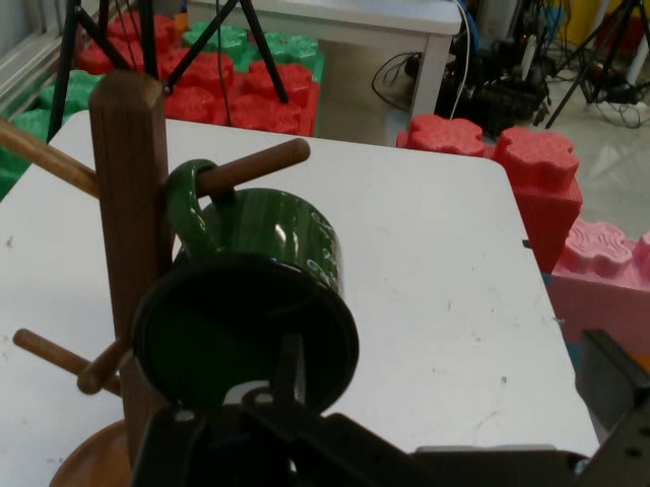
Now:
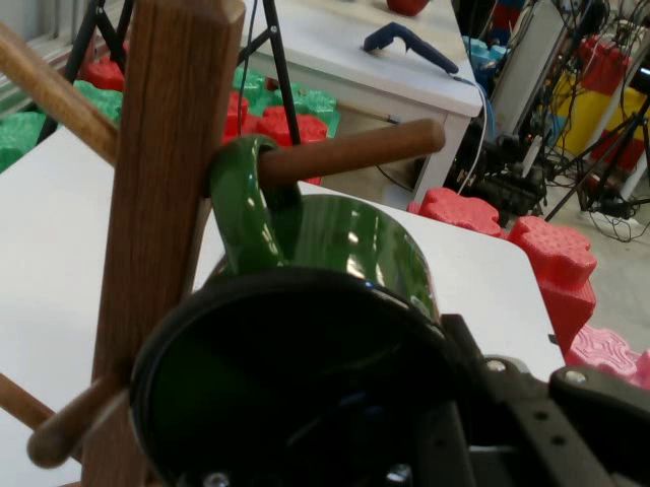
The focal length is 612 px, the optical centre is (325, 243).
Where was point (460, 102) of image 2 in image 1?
[439, 23]
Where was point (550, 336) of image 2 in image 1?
[525, 241]
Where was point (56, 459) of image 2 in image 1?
[95, 389]
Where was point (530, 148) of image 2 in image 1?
[526, 49]
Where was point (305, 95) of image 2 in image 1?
[287, 43]
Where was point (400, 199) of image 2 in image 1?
[401, 122]
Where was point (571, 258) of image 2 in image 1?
[553, 162]
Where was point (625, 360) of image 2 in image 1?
[620, 249]
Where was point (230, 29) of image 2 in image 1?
[151, 113]
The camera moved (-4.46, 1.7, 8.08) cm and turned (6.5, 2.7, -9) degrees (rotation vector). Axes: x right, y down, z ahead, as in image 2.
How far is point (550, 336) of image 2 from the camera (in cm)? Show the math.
Match in image 1: (525, 241)
Lens distortion: small
Without the rotation = (525, 241) rotated by (-6.5, -2.7, 9) degrees = (488, 339)
Parallax in x = 488 − 550 = -62 px
Pixels from centre = 488 − 325 = 163 px
Depth = (focal length × move right − pixels from centre × move ahead) / parallax = (612 × (-4.46) − 163 × 8.08) / (-62) = (-2729.52 − 1317.04) / (-62) = -4046.56 / (-62) = 65.3 cm
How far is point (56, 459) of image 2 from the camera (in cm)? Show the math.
Match in image 1: (95, 389)
Lens distortion: small
Without the rotation = (95, 389) rotated by (-6.5, -2.7, 9) degrees = (27, 426)
Parallax in y = 426 − 459 = -33 px
Pixels from centre = 426 − 243 = 183 px
Depth = (focal length × move down − pixels from centre × move ahead) / parallax = (612 × 1.7 − 183 × 8.08) / (-33) = (1040.4 − 1478.64) / (-33) = -438.24 / (-33) = 13.3 cm
